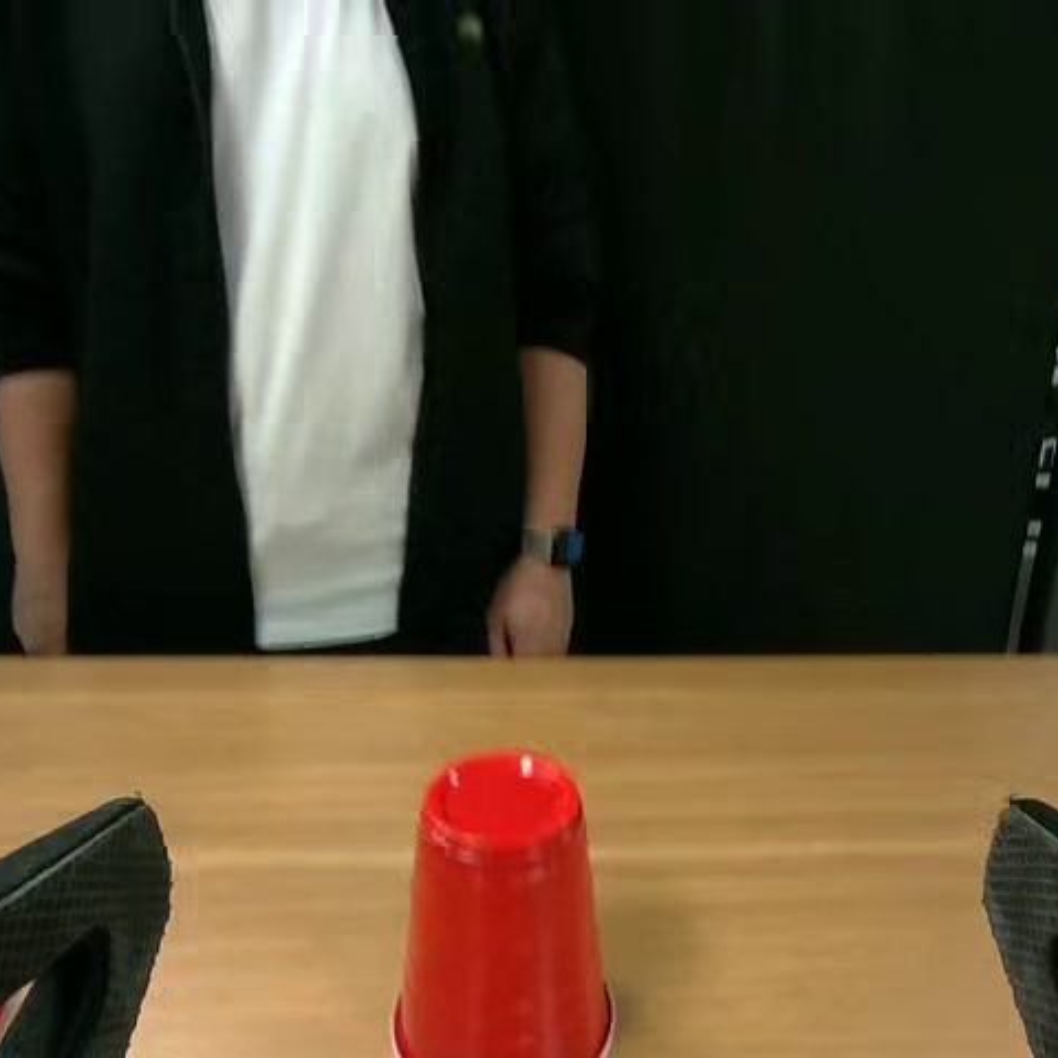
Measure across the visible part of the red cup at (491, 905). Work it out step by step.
Actual size ≈ 6.9 cm
Opposite edges: (413, 905), (591, 905)
Apparent size = 591 − 413 = 178 px
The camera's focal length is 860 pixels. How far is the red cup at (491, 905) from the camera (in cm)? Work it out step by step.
Distance = focal length × actual size / apparent size = 860 × 6.9 / 178 = 33.3 cm
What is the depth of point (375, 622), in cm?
72.7
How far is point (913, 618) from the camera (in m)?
0.871
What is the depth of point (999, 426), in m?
0.814
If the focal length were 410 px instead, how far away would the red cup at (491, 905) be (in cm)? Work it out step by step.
Distance = focal length × actual size / apparent size = 410 × 6.9 / 178 = 15.9 cm
